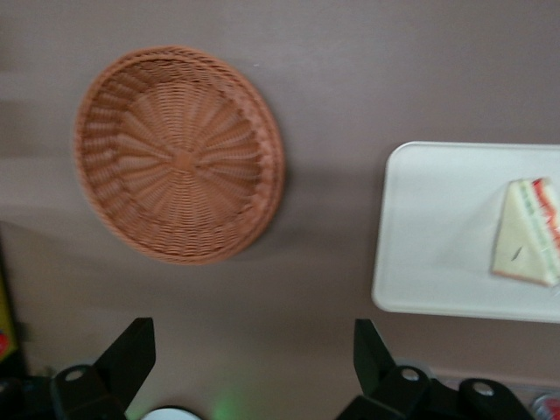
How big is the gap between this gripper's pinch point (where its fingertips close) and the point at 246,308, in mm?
430

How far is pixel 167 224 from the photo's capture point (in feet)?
1.731

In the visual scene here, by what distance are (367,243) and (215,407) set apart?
438 mm

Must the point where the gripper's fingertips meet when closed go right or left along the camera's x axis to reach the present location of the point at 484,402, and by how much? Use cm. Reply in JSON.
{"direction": "right", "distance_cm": 6.6}

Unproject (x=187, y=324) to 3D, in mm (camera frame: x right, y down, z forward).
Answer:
(-168, 194, 599)

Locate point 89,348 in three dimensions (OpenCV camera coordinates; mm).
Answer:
(-366, 255, 640)

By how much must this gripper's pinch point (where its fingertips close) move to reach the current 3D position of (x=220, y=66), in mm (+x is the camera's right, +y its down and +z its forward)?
(-62, -231, 244)

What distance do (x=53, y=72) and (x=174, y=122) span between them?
0.193m

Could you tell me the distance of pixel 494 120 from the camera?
449mm

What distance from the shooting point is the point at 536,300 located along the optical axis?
518mm

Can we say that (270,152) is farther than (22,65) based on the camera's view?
No

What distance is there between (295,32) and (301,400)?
24.01 inches

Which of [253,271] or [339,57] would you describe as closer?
[339,57]

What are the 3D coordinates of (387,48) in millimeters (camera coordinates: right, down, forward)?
(135, -214, 436)

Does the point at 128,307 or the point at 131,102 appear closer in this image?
the point at 131,102

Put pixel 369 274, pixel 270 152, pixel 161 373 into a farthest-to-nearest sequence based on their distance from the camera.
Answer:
pixel 161 373
pixel 369 274
pixel 270 152

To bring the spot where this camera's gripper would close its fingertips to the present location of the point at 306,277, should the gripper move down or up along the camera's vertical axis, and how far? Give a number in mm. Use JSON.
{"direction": "down", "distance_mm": 49}

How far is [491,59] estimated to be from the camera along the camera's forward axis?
0.428 m

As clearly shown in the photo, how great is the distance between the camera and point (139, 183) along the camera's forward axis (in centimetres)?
51.4

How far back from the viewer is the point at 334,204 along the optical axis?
1.658 ft

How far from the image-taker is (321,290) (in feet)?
1.809

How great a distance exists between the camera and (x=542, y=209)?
1.462 feet

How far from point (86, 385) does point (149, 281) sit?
1.688 ft

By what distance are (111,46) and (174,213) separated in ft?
0.814

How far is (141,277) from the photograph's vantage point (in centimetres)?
58.0

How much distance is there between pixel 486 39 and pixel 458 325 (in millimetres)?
417

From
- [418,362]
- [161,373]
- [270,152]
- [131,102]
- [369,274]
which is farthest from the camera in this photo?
[161,373]
